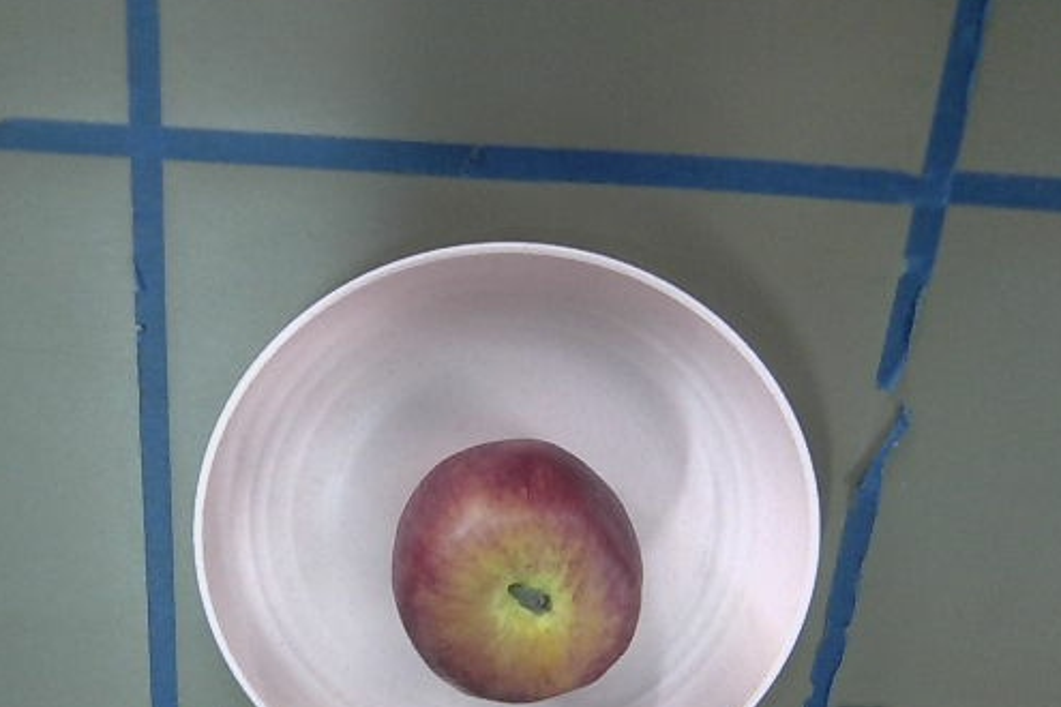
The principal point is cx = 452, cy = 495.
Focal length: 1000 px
In millimeters, what is the displacement from the camera's optical center to the apple? Use the axes x right, y down, z forward.
17, 21, 269

